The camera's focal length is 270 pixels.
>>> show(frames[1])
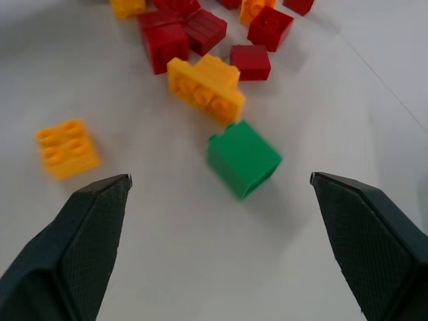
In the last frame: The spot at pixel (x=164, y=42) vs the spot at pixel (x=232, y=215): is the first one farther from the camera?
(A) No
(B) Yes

B

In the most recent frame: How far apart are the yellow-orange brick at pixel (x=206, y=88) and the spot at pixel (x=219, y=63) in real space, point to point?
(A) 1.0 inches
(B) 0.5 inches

A

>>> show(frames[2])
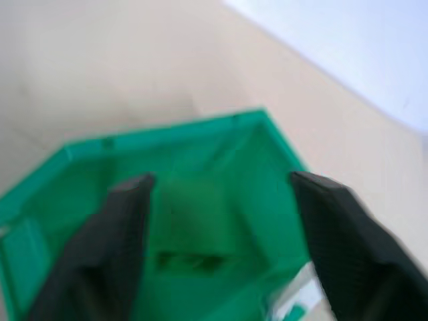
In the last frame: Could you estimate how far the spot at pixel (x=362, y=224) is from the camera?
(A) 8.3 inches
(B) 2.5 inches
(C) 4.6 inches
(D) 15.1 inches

B

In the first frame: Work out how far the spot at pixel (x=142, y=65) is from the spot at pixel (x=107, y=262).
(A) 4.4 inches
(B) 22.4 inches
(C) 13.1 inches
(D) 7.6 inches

D

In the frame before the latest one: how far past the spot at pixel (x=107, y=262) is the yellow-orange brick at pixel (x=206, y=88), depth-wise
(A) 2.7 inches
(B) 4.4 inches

B

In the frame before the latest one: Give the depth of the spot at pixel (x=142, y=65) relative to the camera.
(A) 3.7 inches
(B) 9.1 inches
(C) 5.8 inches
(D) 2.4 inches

B

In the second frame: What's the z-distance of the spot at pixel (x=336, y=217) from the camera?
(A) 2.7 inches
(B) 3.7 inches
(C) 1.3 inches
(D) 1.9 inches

A

